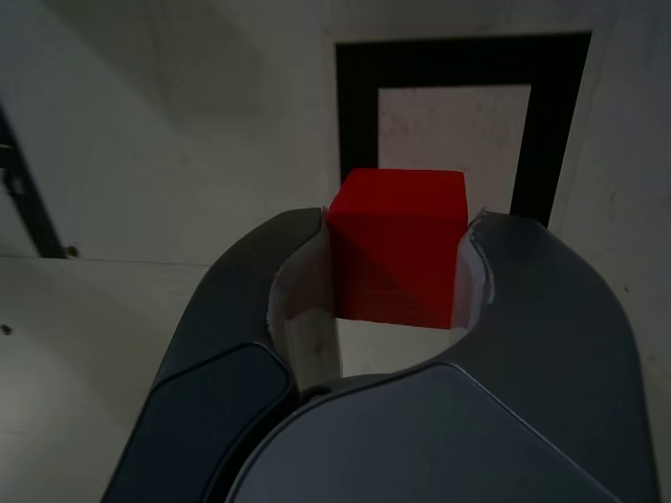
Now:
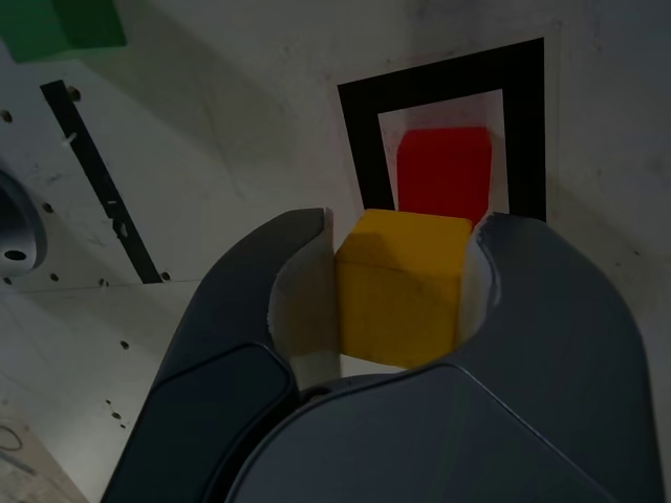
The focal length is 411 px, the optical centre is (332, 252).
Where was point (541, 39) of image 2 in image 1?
[588, 35]
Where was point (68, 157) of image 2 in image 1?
out of view
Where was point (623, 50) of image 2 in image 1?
out of view
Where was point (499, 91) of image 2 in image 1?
[527, 87]
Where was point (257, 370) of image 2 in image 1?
on the gripper
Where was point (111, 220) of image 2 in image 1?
[2, 170]
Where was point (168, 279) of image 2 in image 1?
[75, 255]
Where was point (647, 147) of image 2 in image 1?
[666, 179]
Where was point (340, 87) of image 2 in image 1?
[338, 47]
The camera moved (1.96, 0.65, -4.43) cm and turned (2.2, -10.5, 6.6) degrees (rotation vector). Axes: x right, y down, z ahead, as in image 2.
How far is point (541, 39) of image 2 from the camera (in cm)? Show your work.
Match in image 1: (588, 35)
Lens distortion: small
With the camera's turn undone = (588, 35) rotated by (-2.2, 10.5, -6.6) degrees = (668, -9)
Shift in x = 668 − 541 = 127 px
Pixels from centre = 668 − 332 = 336 px
Depth = (focal length × move right − pixels from centre × move ahead) ÷ shift = (411 × 1.96 − 336 × (-4.43)) ÷ 127 = (805.56 − (-1488.48)) ÷ 127 = 2294.04 ÷ 127 = 18.1 cm
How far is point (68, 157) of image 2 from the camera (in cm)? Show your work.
Match in image 1: out of view, so can't triangulate
Estimated depth ≈ 28.0 cm
